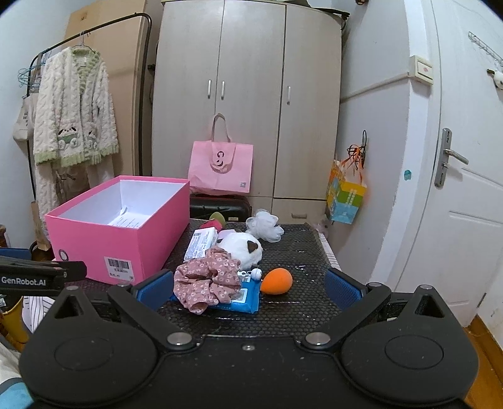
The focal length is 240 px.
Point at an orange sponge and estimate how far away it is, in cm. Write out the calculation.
Position in the image: (277, 281)
Edges: (261, 281), (293, 281)
Apparent span = 293 - 261 = 32 px
Actual span ≈ 5.0 cm
Distance = focal length × actual span / apparent span = 240 × 5.0 / 32 = 37.5 cm
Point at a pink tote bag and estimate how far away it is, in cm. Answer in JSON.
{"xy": [222, 168], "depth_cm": 114.5}
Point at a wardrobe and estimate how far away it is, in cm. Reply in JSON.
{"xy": [248, 94], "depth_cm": 112.3}
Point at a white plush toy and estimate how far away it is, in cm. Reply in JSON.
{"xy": [242, 247], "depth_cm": 37.4}
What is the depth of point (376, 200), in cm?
83.1
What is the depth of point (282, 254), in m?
0.474
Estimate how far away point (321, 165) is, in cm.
129.7
